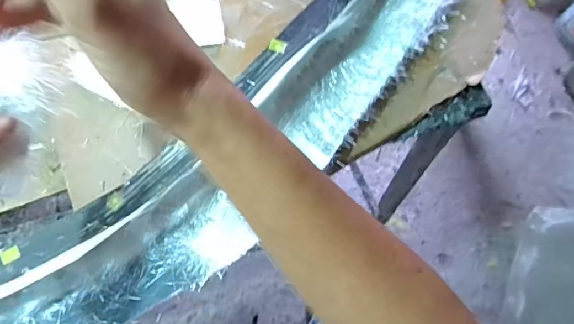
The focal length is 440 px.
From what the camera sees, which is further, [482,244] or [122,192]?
[482,244]

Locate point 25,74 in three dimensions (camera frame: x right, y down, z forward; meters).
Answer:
(-0.261, -0.087, 0.415)

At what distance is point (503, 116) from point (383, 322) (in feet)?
4.822

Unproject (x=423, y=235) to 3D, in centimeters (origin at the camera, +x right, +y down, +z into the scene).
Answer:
(43.0, 23.3, 143.5)

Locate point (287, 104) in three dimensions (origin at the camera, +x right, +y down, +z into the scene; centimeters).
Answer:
(0.0, -8.4, 62.9)

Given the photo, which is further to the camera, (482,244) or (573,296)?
(482,244)

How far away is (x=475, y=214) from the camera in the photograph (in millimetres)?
1451

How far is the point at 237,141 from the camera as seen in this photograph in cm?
20.6

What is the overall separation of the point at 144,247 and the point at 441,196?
3.630ft

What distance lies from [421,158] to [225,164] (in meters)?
0.748

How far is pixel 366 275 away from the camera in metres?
0.234

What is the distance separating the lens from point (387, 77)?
2.137 ft

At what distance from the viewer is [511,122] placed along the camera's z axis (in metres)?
1.517

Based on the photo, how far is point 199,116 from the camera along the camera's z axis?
197 mm

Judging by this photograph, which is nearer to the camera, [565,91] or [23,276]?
[23,276]

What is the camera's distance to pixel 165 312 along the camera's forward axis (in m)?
1.303

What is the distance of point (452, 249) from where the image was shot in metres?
1.426

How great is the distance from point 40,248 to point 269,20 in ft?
1.613

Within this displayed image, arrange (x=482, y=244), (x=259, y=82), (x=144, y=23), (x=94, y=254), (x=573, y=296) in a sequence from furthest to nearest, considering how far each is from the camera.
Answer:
(x=482, y=244)
(x=573, y=296)
(x=259, y=82)
(x=94, y=254)
(x=144, y=23)

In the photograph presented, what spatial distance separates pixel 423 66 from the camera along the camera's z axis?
0.683m

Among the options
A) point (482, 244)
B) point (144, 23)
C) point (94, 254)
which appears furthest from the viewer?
point (482, 244)

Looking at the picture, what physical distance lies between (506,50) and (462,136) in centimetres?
34.0

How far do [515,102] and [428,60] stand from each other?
1030 millimetres
